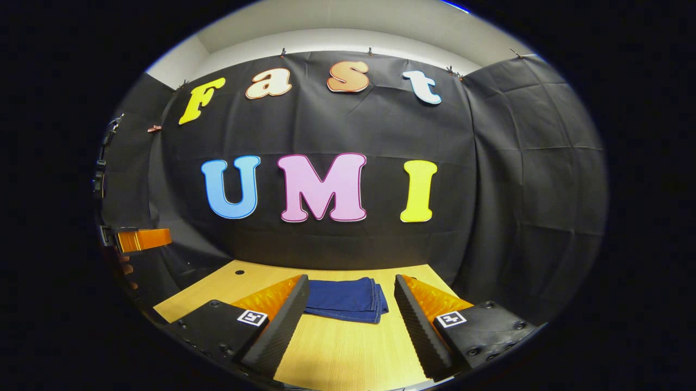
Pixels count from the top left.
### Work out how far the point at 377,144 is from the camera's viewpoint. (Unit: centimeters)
69

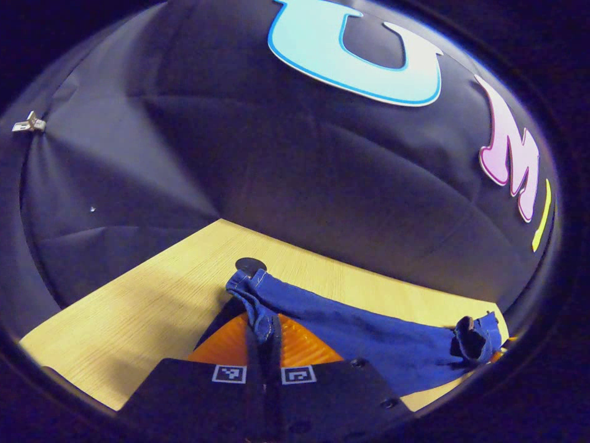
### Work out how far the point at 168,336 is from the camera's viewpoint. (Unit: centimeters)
14

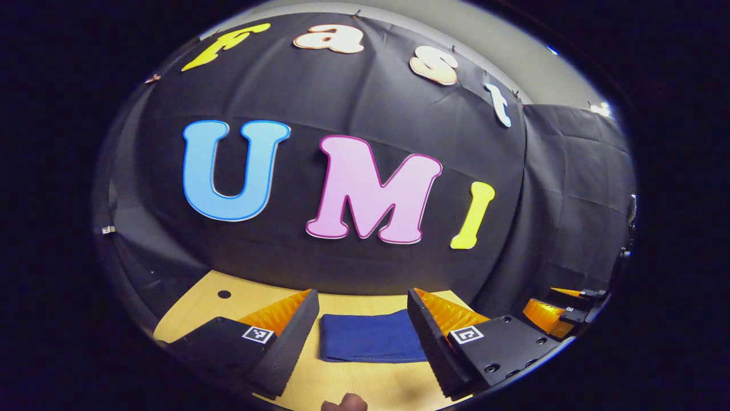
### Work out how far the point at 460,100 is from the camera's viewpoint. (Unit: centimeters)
41

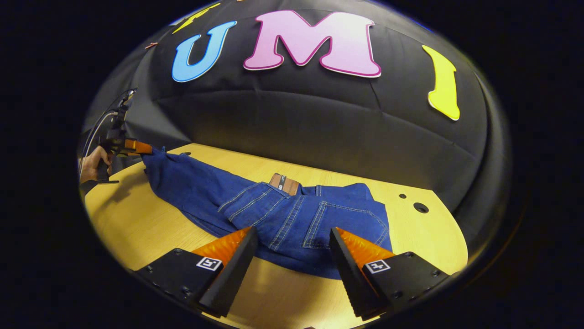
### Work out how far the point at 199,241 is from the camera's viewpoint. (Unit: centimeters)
18

